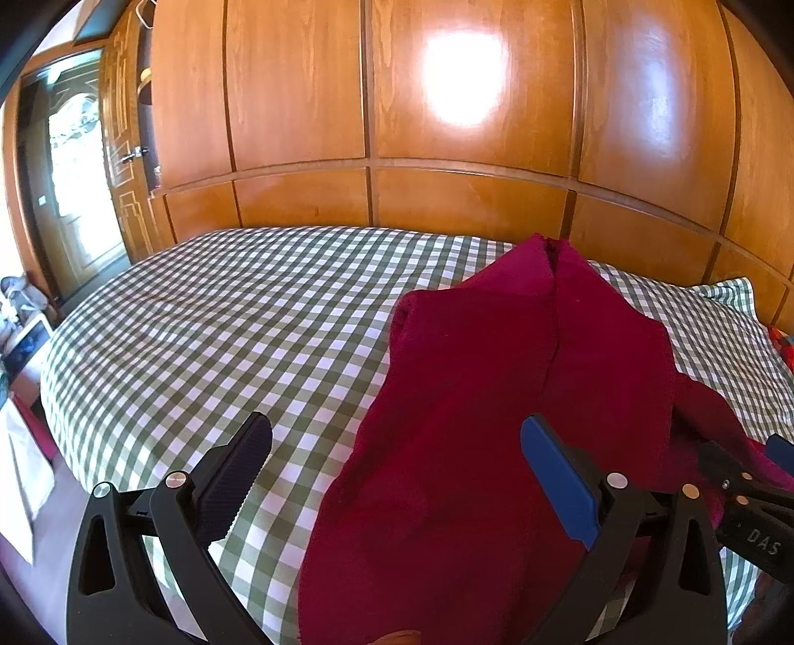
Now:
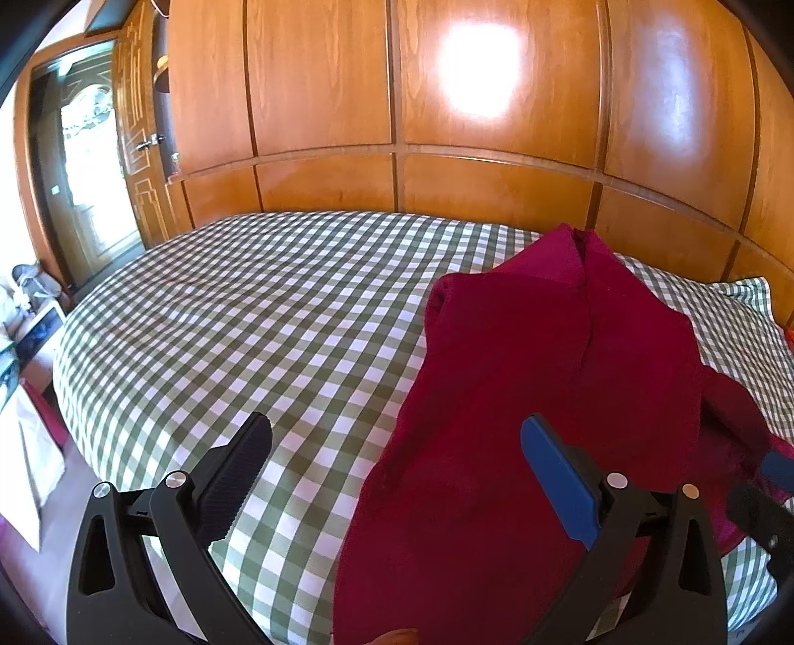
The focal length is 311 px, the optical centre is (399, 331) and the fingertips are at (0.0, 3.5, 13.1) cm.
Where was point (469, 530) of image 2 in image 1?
[423, 543]
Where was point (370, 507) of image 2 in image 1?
[329, 519]
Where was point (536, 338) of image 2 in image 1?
[499, 352]
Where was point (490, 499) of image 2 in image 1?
[444, 513]
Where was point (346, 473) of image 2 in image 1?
[309, 488]
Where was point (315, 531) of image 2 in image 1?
[281, 542]
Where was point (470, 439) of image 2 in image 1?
[427, 454]
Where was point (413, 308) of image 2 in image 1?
[380, 325]
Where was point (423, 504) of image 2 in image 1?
[378, 518]
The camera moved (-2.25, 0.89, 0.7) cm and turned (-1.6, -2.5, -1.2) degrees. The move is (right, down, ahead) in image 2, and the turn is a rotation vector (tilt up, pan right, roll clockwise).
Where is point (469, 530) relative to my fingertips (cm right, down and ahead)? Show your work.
Match in image 1: (423, 543)
Lens distortion: too large to triangulate
Estimated depth ≈ 15.0 cm
Right of the camera ≈ 4.1 cm
Down from the camera ≈ 11.5 cm
Offset = (right, down, depth) - fingertips = (4.1, 11.5, 15.0) - (0.0, 3.5, 13.1) = (4.1, 8.0, 1.9) cm
Between the fingers? no
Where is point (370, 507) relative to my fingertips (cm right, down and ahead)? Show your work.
Match in image 1: (329, 519)
Lens distortion: too large to triangulate
Estimated depth ≈ 17.1 cm
Right of the camera ≈ -1.8 cm
Down from the camera ≈ 11.0 cm
Offset = (right, down, depth) - fingertips = (-1.8, 11.0, 17.1) - (0.0, 3.5, 13.1) = (-1.8, 7.5, 4.0) cm
Between the fingers? no
